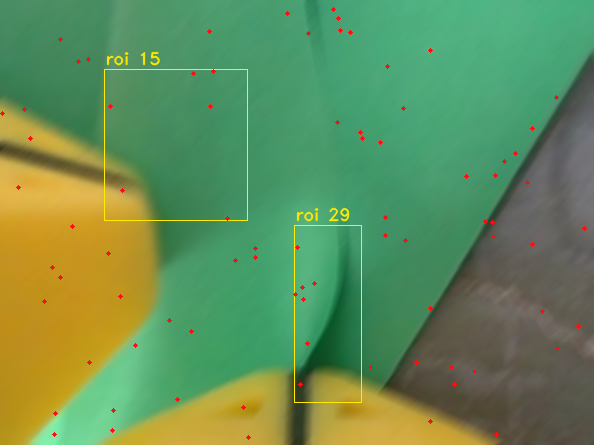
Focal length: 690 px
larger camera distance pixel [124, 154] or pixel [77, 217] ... Pixel [124, 154].
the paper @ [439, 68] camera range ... 7.9 centimeters.
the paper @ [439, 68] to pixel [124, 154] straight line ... 4.6 centimeters.
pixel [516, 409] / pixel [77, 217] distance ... 5.6 centimeters.
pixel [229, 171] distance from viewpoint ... 9.3 centimeters.
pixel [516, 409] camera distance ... 8.4 centimeters.
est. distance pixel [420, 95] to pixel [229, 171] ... 2.8 centimeters.
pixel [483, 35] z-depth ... 7.7 centimeters.
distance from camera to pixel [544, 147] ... 7.7 centimeters.
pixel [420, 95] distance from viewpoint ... 8.1 centimeters.
